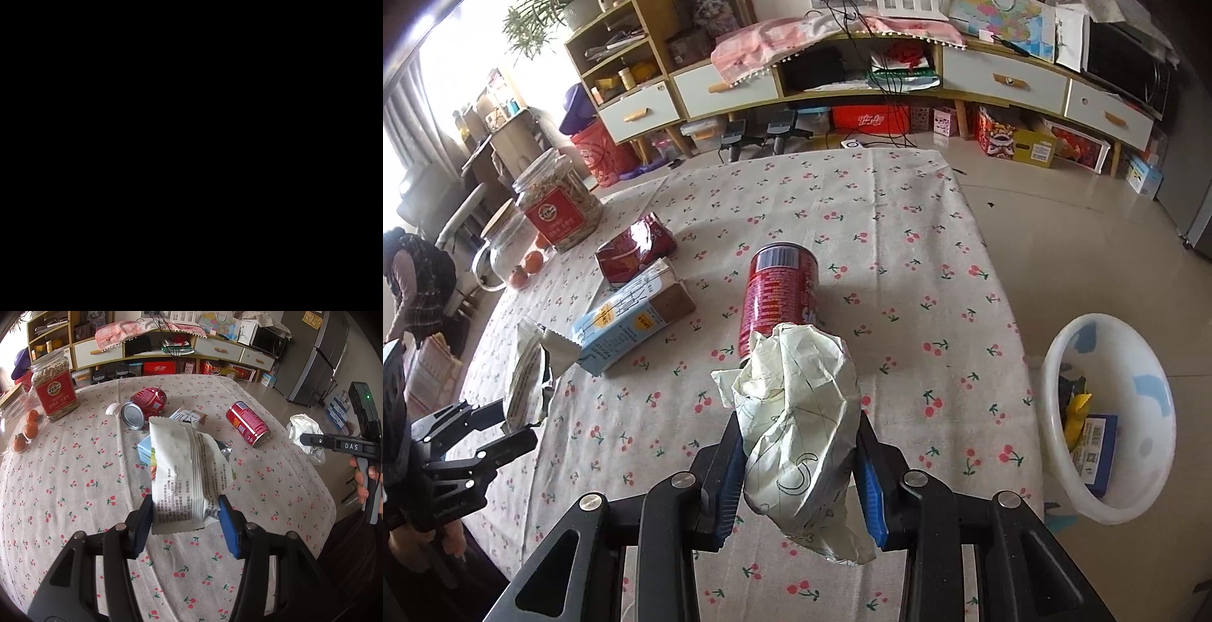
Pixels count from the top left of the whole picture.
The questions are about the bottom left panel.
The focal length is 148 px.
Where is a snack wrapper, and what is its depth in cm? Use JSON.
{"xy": [189, 478], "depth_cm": 10.4}
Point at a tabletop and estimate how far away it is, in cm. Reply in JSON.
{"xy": [72, 478], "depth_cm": 16.8}
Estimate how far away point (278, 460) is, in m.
0.25
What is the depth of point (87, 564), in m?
0.05
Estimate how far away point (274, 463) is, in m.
0.25
